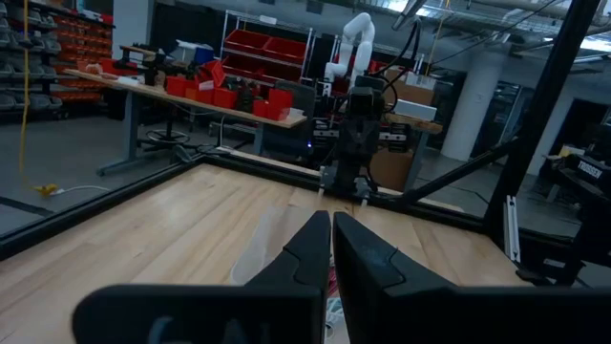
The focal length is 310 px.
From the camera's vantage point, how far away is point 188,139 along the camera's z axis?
4.15 m

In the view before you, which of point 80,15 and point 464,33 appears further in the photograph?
point 464,33

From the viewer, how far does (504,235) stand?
0.70 metres

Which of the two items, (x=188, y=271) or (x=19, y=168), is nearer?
(x=188, y=271)

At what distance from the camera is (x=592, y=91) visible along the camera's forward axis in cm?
501.4

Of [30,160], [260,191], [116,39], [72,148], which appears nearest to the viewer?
[260,191]

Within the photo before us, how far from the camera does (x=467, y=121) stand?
17.616 feet

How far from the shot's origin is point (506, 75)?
5313mm

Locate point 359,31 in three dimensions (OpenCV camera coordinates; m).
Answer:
(0.372, -1.035, 2.214)

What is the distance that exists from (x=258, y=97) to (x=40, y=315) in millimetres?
2303

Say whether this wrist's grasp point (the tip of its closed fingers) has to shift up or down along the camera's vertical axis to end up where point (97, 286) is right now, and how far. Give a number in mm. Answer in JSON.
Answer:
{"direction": "down", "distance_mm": 100}

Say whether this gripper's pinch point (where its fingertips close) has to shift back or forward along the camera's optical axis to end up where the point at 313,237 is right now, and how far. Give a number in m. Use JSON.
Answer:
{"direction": "back", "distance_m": 0.027}

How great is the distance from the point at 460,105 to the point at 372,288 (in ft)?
19.85

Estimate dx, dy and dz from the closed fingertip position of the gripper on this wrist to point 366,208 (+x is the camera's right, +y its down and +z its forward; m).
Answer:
(0.132, 0.063, 0.642)

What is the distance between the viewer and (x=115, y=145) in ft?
12.26

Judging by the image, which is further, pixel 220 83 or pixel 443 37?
pixel 443 37

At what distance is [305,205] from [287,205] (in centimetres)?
4.2

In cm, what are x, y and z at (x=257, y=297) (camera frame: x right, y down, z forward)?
(-0.6, 1.4, 3.5)

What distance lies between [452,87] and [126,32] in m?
5.59

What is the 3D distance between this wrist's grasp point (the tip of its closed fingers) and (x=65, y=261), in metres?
0.39

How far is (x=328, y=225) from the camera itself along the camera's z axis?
9.4cm

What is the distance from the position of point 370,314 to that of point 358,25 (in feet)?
7.96

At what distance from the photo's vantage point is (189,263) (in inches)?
15.82

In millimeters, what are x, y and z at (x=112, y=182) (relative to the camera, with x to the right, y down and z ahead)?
(-1762, 71, 2764)

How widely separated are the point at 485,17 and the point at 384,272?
6189 mm

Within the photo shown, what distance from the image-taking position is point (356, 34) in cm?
223.7

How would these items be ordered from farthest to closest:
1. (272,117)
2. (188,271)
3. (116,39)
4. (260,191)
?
(116,39), (272,117), (260,191), (188,271)
